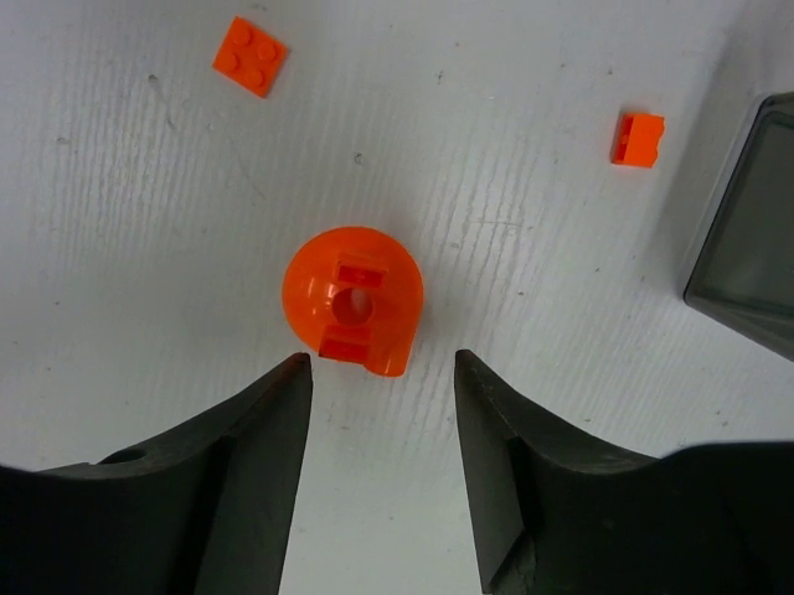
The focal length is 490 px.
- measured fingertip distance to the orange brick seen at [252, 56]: 98mm
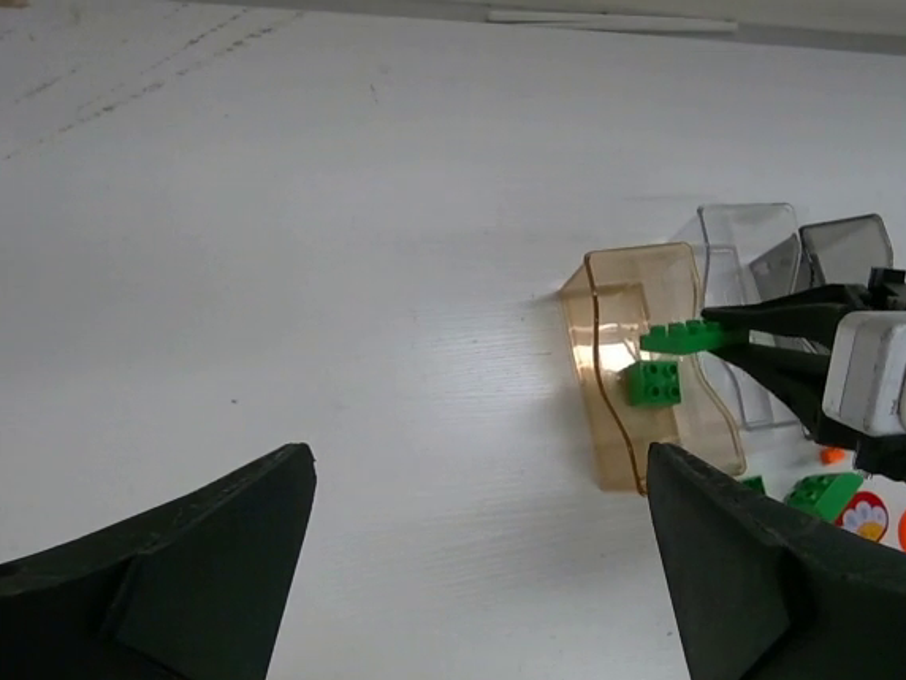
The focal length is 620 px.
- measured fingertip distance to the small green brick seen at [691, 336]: 240mm
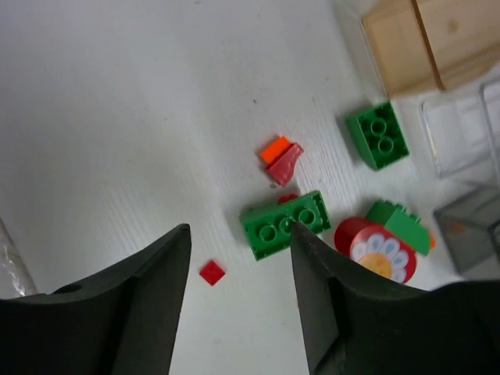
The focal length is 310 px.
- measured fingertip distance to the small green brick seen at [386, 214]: 150mm
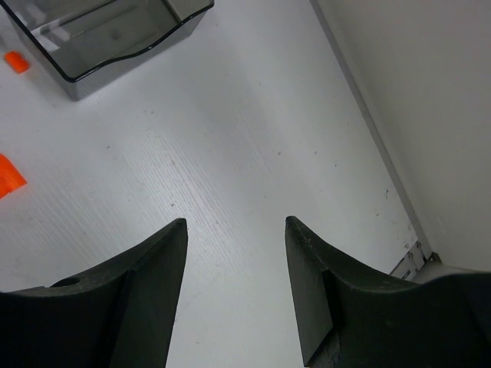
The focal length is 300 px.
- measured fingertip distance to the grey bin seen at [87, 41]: 268mm
